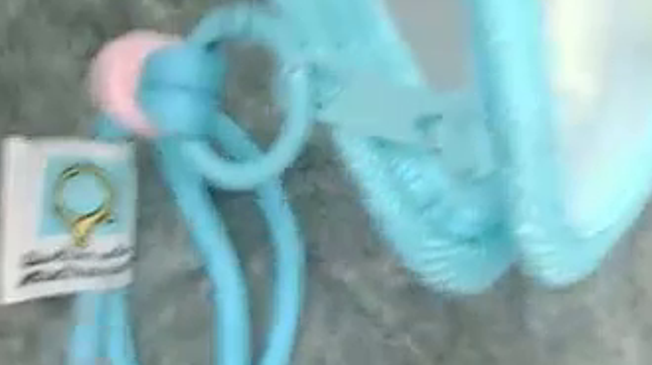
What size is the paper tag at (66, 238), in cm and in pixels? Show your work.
Actual span ≈ 3.1 cm
Edge pixels: (64, 295), (70, 139)
Span in pixels = √((70 - 64)² + (295 - 139)²) = 156 px
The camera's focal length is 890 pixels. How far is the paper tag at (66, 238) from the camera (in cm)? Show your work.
Distance from the camera = focal length × actual span / span in pixels = 890 × 3.1 / 156 = 17.7 cm
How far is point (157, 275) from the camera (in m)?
0.185
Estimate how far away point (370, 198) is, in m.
0.134
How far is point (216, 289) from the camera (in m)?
0.188
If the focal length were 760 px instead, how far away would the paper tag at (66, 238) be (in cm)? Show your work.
Distance from the camera = focal length × actual span / span in pixels = 760 × 3.1 / 156 = 15.1 cm
